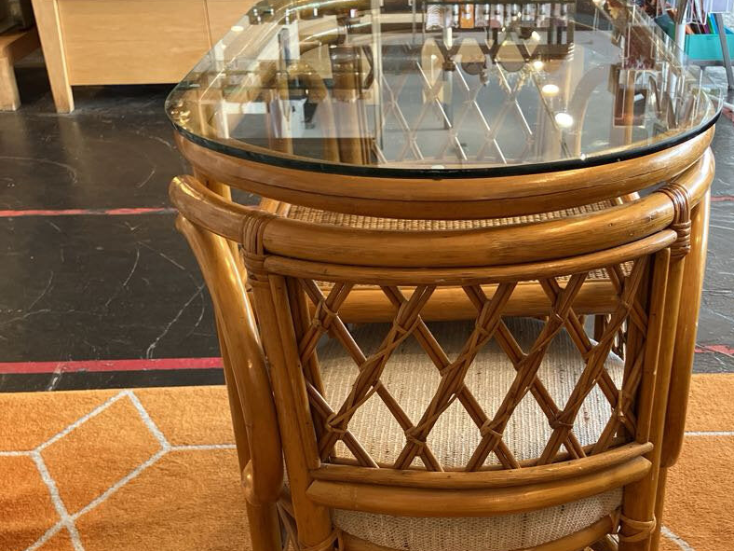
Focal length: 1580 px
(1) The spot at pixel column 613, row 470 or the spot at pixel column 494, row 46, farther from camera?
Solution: the spot at pixel column 494, row 46
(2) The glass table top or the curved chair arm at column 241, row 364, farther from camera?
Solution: the glass table top
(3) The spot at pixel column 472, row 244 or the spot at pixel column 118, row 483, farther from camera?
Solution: the spot at pixel column 118, row 483
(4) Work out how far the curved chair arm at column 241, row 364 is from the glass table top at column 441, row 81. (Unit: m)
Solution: approx. 0.61m
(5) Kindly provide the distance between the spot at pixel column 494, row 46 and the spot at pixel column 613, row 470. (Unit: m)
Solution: approx. 0.79m
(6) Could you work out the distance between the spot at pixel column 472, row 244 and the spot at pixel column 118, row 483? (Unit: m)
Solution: approx. 1.35m
